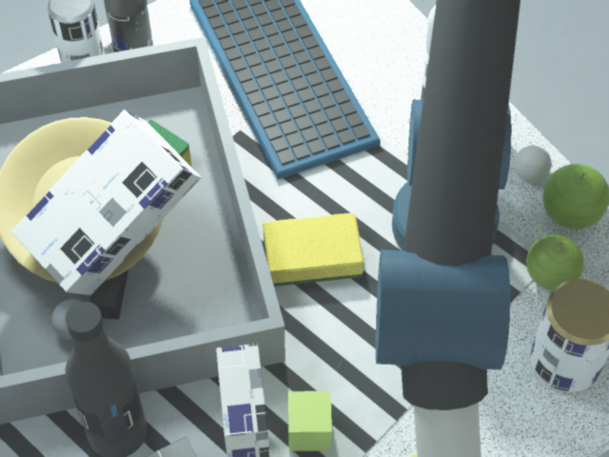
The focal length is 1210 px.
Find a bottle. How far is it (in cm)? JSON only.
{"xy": [103, 386], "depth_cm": 108.6}
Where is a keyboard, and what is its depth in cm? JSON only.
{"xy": [285, 82], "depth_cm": 145.9}
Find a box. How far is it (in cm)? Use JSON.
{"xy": [106, 205], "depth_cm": 121.5}
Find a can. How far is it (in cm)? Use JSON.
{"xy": [573, 336], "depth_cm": 116.2}
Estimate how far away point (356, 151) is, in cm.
141.6
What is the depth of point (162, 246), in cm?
134.5
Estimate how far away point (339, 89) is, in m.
1.454
